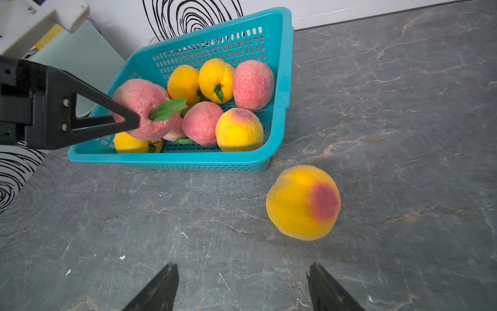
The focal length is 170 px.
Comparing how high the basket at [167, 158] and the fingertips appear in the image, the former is higher.
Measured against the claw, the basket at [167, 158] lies left.
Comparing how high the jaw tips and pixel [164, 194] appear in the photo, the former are lower.
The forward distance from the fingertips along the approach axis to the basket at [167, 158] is 11.9cm.
